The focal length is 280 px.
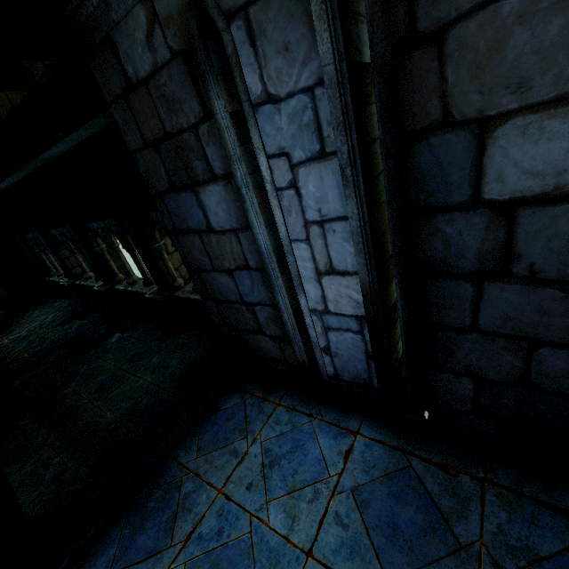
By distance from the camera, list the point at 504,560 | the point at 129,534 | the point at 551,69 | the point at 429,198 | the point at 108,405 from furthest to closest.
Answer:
the point at 108,405 → the point at 129,534 → the point at 504,560 → the point at 429,198 → the point at 551,69

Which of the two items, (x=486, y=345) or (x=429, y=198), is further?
(x=486, y=345)

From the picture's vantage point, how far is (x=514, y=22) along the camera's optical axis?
1.21 meters

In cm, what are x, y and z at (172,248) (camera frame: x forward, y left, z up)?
(741, 290, 94)

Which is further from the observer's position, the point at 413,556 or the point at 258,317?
the point at 258,317

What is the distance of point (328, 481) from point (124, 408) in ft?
15.1

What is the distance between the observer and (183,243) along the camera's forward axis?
132 inches

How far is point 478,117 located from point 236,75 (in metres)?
1.52

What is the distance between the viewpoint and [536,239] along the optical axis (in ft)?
5.13

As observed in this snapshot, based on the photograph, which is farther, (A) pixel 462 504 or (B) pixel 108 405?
(B) pixel 108 405

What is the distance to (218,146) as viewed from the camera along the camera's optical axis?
7.73 ft

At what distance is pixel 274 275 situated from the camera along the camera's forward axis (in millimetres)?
2818

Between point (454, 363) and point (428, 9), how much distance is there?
2.22m

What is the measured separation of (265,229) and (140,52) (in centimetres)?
170

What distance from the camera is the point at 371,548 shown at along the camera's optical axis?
2.12 meters

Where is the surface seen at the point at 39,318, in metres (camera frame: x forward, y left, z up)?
(11.50, 9.90, -1.38)

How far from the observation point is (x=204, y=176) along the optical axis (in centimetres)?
262

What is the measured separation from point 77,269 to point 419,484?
43.2 ft

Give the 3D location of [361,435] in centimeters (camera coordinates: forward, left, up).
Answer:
(288, -78, -153)

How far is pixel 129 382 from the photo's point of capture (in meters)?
6.19

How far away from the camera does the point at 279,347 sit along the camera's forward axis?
3453mm

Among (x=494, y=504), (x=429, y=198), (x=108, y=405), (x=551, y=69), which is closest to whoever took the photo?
(x=551, y=69)

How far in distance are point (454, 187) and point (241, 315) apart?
2.60 metres
